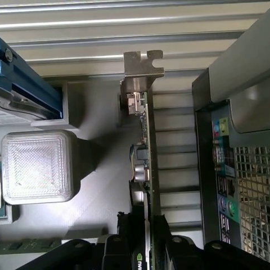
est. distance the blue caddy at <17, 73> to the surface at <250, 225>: 17.8cm.
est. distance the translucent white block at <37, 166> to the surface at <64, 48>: 18.9cm.
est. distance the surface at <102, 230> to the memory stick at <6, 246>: 9.2cm.
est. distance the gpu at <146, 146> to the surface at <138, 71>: 5.0cm.
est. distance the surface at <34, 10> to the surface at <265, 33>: 23.2cm.
